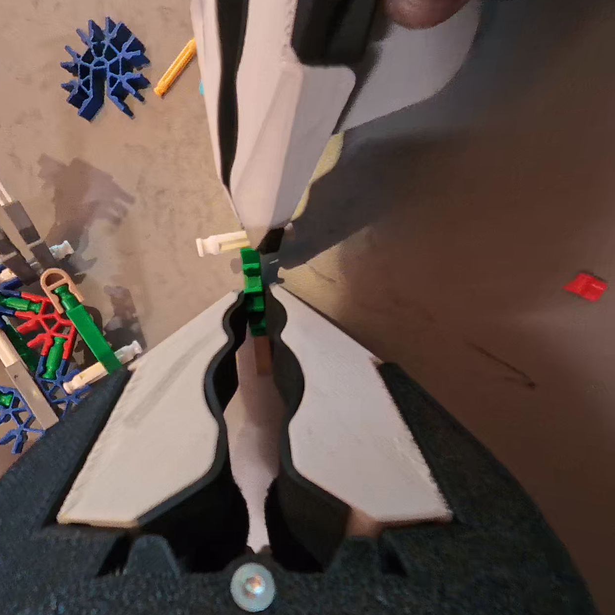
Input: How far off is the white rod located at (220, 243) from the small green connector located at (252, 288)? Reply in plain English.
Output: I get 1.9 cm.
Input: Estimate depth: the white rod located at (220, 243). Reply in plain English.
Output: Close to 13.3 cm.
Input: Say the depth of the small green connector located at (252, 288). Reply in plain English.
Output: That's 13.4 cm.
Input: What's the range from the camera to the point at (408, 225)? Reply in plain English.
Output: I'd estimate 14.4 cm.
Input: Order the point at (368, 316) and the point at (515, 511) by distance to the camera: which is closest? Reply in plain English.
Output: Closer: the point at (515, 511)
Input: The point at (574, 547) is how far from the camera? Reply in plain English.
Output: About 13.9 cm from the camera.
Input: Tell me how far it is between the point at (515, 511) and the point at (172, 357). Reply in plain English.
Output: Close to 7.5 cm.
